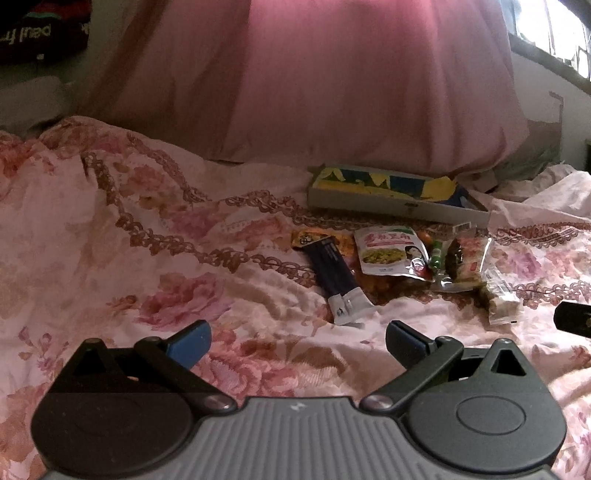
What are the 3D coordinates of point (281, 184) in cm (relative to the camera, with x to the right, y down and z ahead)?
(-3.7, -15.1, 56.5)

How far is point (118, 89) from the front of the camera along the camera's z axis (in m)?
0.609

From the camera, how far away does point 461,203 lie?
1.684ft

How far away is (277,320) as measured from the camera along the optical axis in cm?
27.3

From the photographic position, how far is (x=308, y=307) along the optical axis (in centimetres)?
28.6

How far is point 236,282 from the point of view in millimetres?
320

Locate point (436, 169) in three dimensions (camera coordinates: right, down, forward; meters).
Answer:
(0.372, -0.235, 0.651)

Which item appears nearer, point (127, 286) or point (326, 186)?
point (127, 286)

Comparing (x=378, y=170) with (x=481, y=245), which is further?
(x=378, y=170)

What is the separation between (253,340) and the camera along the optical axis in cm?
24.5

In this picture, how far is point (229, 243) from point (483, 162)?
27.25 inches

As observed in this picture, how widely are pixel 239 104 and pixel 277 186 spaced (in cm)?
36.2

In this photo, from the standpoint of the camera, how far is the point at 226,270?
0.354 metres

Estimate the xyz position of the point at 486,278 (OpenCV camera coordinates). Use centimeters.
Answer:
(23.9, 3.0, 29.0)

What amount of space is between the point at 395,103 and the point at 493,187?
1.232 feet

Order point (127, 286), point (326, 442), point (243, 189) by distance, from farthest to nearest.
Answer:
point (243, 189)
point (127, 286)
point (326, 442)

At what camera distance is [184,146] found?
31.81 inches

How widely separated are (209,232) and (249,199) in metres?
0.102

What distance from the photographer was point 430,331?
25.2 cm

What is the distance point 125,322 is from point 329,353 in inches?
8.78

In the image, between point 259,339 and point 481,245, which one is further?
point 481,245

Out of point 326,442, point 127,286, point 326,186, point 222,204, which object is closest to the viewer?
point 326,442

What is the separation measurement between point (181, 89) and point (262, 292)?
0.764 meters
